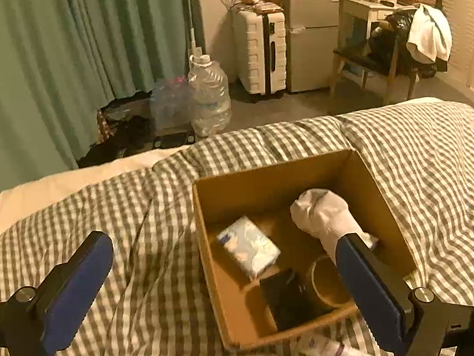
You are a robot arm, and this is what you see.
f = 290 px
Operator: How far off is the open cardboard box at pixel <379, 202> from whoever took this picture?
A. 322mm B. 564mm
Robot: A
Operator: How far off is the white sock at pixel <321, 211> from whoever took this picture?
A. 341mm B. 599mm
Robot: A
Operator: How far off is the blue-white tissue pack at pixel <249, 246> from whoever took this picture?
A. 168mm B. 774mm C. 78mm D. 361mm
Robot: D
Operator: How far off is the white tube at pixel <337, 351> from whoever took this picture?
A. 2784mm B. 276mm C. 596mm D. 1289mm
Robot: B
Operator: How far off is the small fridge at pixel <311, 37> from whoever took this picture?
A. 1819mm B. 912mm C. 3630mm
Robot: A
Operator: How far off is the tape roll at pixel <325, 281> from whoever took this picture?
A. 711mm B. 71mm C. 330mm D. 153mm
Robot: C
